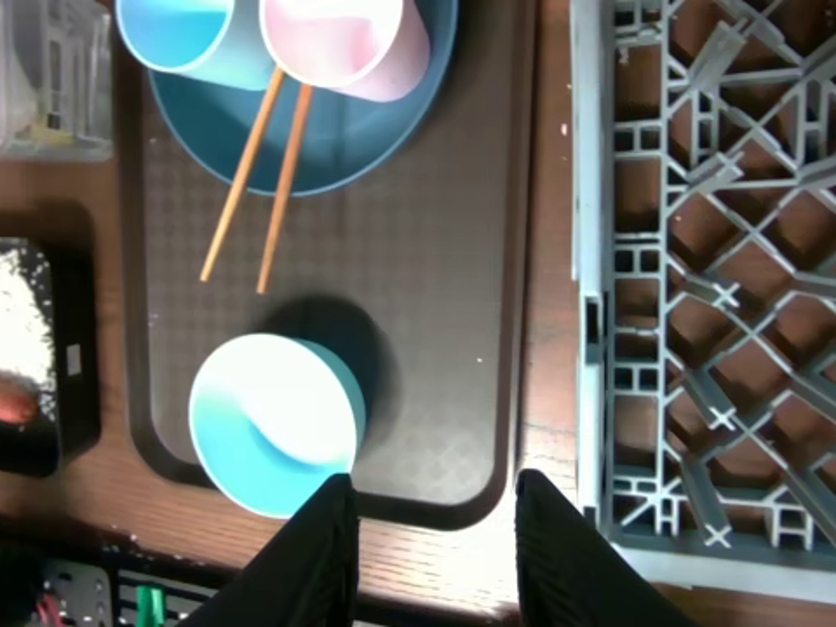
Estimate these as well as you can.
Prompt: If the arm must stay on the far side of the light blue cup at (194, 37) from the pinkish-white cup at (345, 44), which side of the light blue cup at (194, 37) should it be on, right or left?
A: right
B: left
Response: B

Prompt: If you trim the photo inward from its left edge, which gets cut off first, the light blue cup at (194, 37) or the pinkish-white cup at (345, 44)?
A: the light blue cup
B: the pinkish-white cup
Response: A

